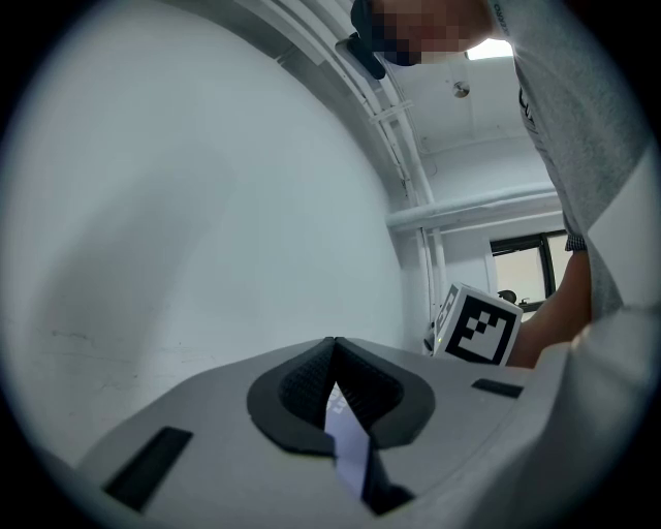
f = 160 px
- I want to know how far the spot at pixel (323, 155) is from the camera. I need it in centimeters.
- Somewhere near 85.1 centimeters.
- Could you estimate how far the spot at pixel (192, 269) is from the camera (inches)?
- It's about 11.6 inches away.
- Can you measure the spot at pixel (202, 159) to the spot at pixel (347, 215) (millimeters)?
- It's about 795 millimeters.
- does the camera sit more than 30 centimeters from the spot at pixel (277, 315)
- Yep.
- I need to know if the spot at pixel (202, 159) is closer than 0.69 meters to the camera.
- Yep.
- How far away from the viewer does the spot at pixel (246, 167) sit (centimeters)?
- Roughly 44.7 centimeters.
